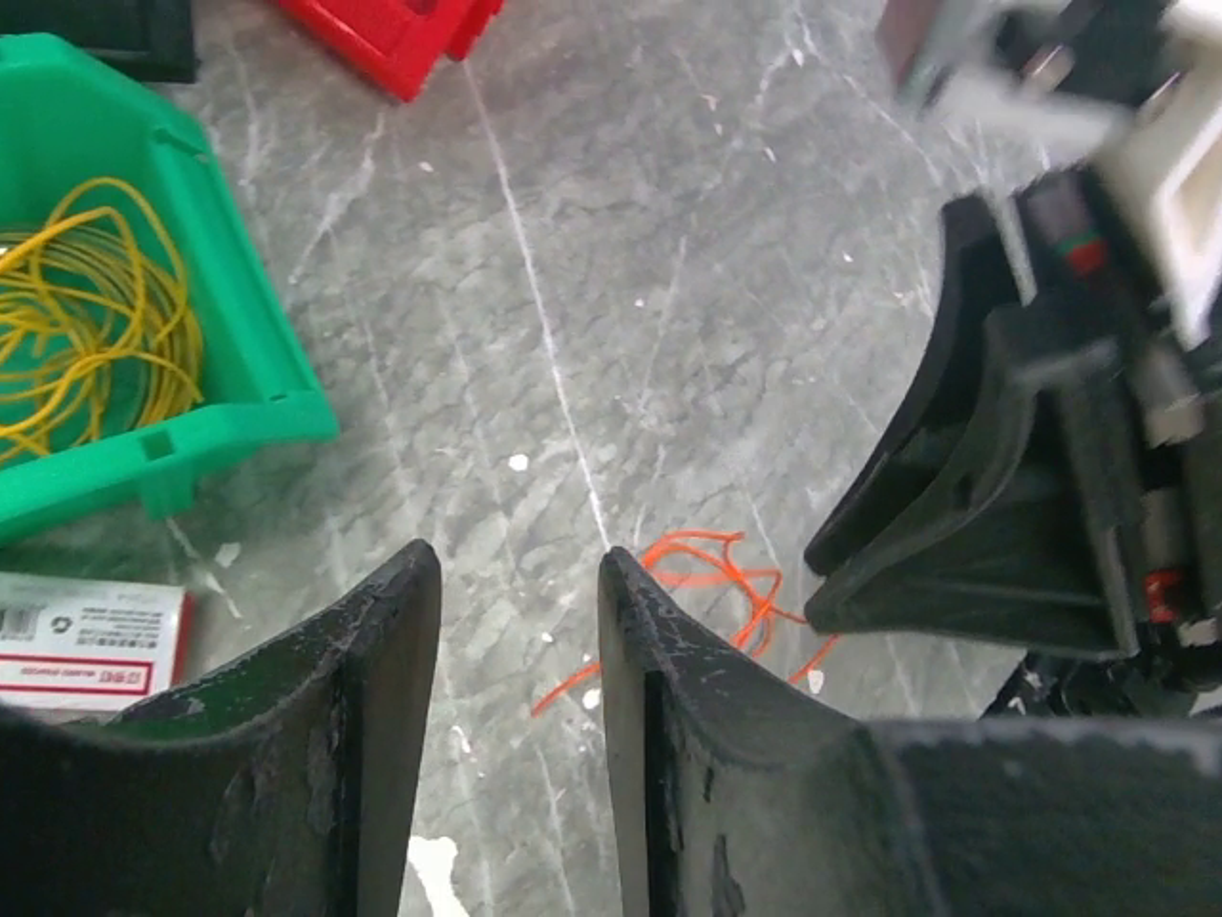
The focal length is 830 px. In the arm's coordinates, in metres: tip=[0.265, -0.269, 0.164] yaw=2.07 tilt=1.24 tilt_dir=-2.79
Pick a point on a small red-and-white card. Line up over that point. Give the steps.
Small red-and-white card: pixel (62, 644)
Where the gripper would land: (362, 645)
Offset right in the image ≈ -0.090 m
Offset up in the image ≈ -0.007 m
Image right, in the arm's axes = (cos(yaw), sin(yaw)) = (cos(2.07), sin(2.07)) = (-0.479, 0.878)
Image up, in the arm's axes = (-sin(yaw), cos(yaw)) = (-0.878, -0.479)
Move = offset right · image right + offset up · image up = -0.090 · (-0.479, 0.878) + (-0.007) · (-0.878, -0.479) = (0.049, -0.076) m
Goal = tip + move = (0.265, -0.269) + (0.049, -0.076) = (0.314, -0.345) m
Distance to move = √(0.049² + (-0.076)²) = 0.090 m
Lined up to begin with (within 0.02 m)? 0.090 ≥ 0.02, so no
